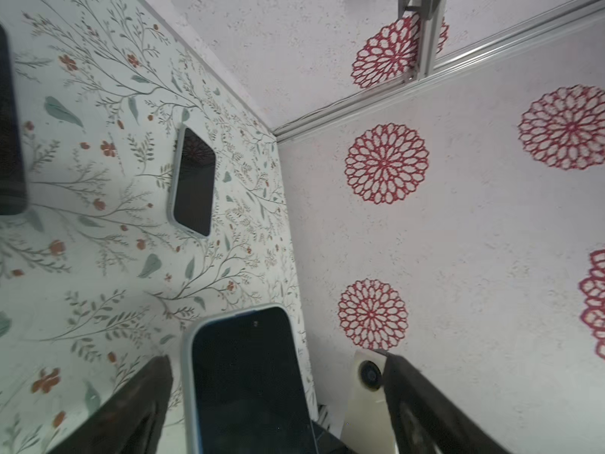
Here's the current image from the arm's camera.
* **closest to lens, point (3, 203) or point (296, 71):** point (3, 203)
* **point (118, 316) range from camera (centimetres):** 23.0
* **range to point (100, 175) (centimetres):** 24.0
